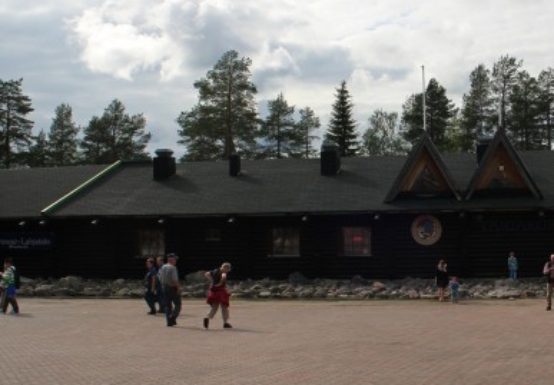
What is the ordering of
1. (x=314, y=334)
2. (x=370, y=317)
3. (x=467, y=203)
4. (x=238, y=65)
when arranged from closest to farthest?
(x=314, y=334)
(x=370, y=317)
(x=467, y=203)
(x=238, y=65)

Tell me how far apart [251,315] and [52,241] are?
599 inches

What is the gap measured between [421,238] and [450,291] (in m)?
4.52

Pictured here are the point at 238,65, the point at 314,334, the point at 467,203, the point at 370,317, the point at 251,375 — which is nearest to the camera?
the point at 251,375

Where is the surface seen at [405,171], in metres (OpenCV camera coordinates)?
(5.26, -0.87, 30.87)

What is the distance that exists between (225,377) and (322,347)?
3624 millimetres

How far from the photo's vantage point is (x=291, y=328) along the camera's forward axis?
61.4 feet

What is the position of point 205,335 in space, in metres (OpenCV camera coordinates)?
(-1.59, 3.24, 17.65)

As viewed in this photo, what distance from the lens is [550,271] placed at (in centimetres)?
2142

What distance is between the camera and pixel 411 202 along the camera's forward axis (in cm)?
3061

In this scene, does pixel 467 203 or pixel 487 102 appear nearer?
pixel 467 203

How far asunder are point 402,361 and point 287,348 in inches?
113

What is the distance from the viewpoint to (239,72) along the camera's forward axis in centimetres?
6690

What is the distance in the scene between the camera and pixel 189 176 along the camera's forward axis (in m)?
37.4

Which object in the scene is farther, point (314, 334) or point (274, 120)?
point (274, 120)

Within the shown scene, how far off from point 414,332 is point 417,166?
1464 centimetres

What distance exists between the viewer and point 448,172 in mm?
31057

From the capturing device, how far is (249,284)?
31.1 metres

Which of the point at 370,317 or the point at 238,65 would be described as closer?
the point at 370,317

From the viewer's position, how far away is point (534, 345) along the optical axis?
46.4 feet

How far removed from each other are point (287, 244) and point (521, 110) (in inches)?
1694

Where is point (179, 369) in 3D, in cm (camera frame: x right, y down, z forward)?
(-154, 285, 1260)

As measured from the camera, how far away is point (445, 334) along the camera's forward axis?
16622 mm
